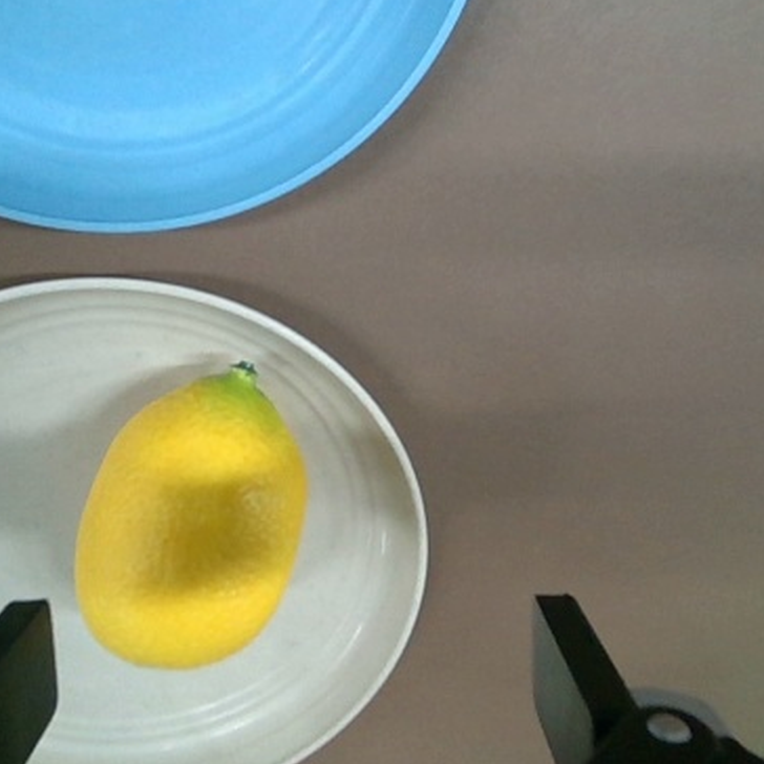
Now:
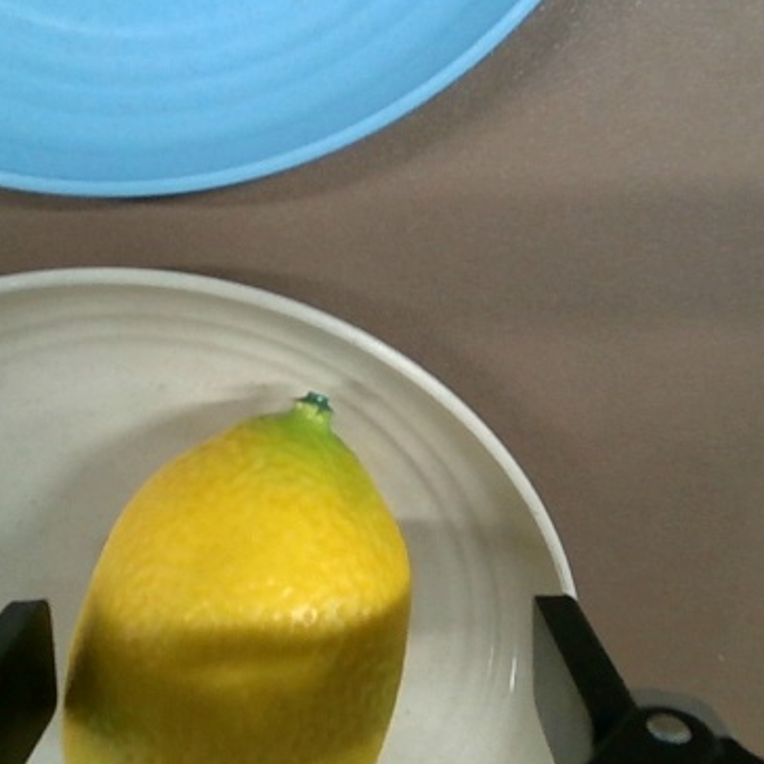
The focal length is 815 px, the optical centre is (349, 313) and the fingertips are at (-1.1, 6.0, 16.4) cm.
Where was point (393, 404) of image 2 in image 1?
[300, 368]
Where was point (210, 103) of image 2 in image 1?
[178, 167]
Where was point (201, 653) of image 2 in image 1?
[169, 526]
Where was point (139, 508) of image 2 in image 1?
[127, 436]
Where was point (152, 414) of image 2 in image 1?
[132, 373]
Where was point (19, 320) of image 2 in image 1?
[41, 309]
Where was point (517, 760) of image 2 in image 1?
[389, 602]
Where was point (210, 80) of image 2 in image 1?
[177, 148]
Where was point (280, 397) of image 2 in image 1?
[222, 363]
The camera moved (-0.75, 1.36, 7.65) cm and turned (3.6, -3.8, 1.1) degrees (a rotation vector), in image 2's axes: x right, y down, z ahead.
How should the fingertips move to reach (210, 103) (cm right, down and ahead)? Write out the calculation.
Match in image 1: (178, 167)
Lens distortion: small
With the camera's turn undone = (178, 167) rotated by (-3.6, 3.8, -1.1) degrees = (233, 223)
Parallax in y = 223 - 103 = 120 px
Pixels from centre = 223 - 313 = -90 px
Depth = (focal length * move down - pixels from centre * move ahead) / parallax = (815 * 1.36 - (-90) * 7.65) / 120 = (1108.4 - (-688.5)) / 120 = 1796.9 / 120 = 15.0 cm
Right of the camera = (x - centre x) * depth / focal length = (210 - 349) * 15.0 / 815 = -2.6 cm
Down from the camera = (y - centre y) * depth / focal length = (103 - 313) * 15.0 / 815 = -3.9 cm
From the fingertips = (right, down, depth) - fingertips = (-2.6, -3.9, 15.0) - (-1.1, 6.0, 16.4) = (-1.5, -9.9, -1.4) cm
Is that point where the fingertips would close? no
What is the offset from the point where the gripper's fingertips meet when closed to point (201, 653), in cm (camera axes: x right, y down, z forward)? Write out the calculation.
Match in image 1: (169, 526)
Lens distortion: small
With the camera's turn undone = (169, 526) rotated by (-3.6, 3.8, -1.1) degrees = (227, 582)
Parallax in y = 582 - 653 = -71 px
Pixels from centre = 582 - 313 = 269 px
Depth = (focal length * move down - pixels from centre * move ahead) / parallax = (815 * 1.36 - 269 * 7.65) / (-71) = (1108.4 - 2057.85) / (-71) = -949.45 / (-71) = 13.4 cm
Right of the camera = (x - centre x) * depth / focal length = (201 - 349) * 13.4 / 815 = -2.4 cm
Down from the camera = (y - centre y) * depth / focal length = (653 - 313) * 13.4 / 815 = 5.6 cm
From the fingertips = (right, down, depth) - fingertips = (-2.4, 5.6, 13.4) - (-1.1, 6.0, 16.4) = (-1.3, -0.4, -3.0) cm
Is that point where the fingertips would close? maybe
